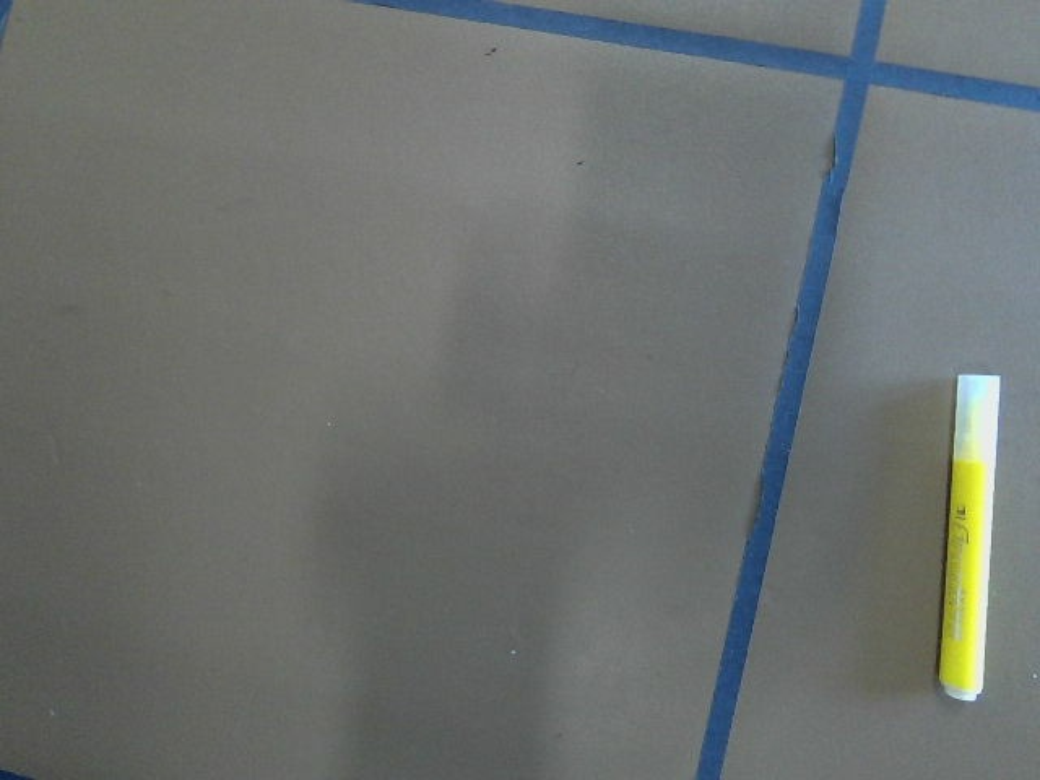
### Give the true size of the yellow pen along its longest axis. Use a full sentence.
The length of the yellow pen is about 132 mm.

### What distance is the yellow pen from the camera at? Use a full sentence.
The yellow pen is at a depth of 306 mm.

